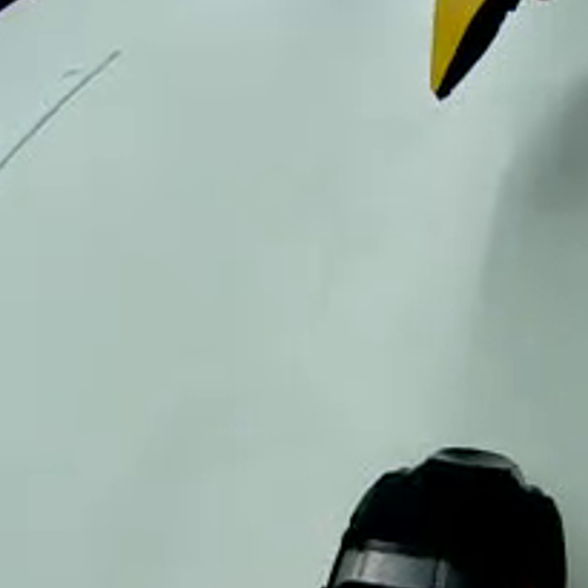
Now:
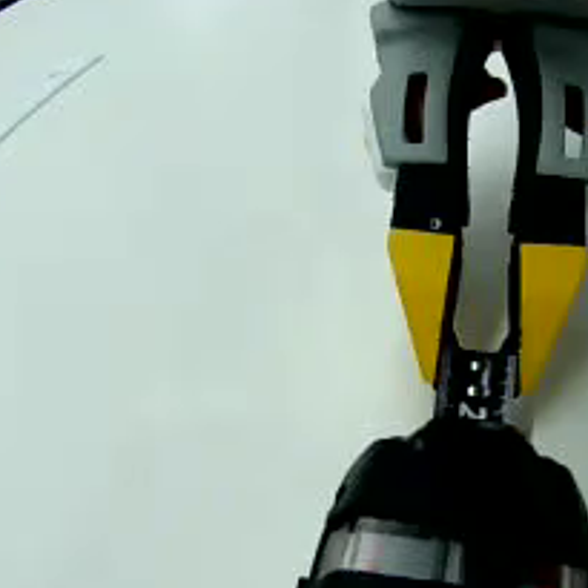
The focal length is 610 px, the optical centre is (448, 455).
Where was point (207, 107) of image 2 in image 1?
[233, 100]
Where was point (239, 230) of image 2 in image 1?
[271, 228]
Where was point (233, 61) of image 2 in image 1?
[256, 50]
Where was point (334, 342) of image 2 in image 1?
[366, 340]
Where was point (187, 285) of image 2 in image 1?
[223, 285]
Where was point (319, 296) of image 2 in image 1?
[351, 294]
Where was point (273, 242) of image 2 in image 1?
[305, 239]
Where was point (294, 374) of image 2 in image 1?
[329, 372]
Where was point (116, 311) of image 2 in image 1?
[155, 312]
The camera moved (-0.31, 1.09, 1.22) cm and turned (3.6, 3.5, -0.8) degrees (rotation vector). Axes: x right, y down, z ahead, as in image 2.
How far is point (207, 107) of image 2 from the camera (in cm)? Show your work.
Match in image 1: (233, 100)
Lens distortion: too large to triangulate
Depth by eye ≈ 32.6 cm
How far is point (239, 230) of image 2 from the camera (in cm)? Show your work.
Match in image 1: (271, 228)
Lens distortion: too large to triangulate
Depth by eye ≈ 25.2 cm
